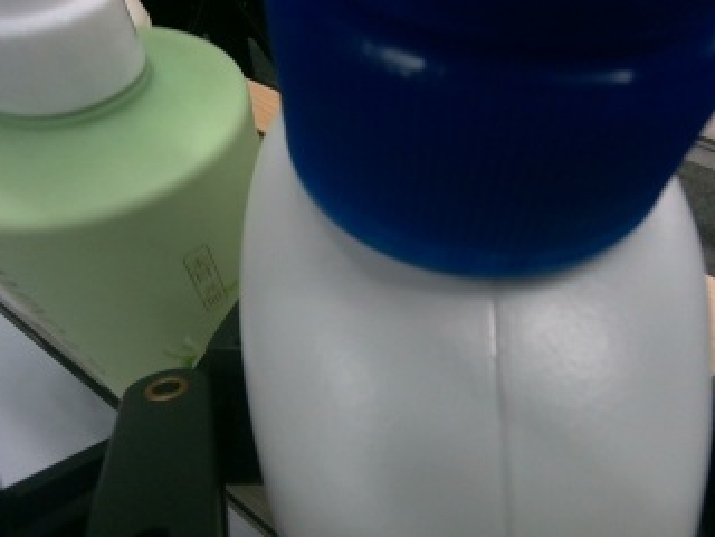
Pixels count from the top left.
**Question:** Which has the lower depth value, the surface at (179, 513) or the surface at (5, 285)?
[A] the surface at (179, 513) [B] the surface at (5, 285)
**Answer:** [A]

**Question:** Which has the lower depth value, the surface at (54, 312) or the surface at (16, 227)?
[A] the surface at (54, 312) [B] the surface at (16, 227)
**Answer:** [B]

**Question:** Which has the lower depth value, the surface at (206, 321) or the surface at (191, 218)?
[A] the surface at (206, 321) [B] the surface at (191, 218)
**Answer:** [B]

